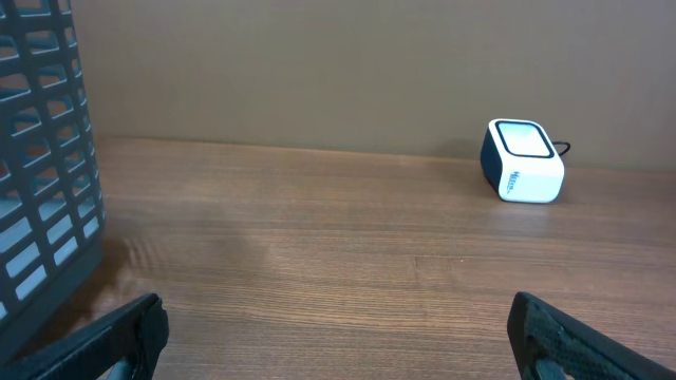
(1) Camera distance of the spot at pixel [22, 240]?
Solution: The depth is 24.0 cm.
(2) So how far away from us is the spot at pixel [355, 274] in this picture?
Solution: It's about 35.3 cm away.
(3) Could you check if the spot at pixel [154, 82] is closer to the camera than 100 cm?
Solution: yes
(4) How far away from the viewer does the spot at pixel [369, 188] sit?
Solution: Close to 51.2 cm.
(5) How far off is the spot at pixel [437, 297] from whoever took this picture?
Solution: About 33.3 cm.
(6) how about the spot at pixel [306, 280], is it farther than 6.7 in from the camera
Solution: yes
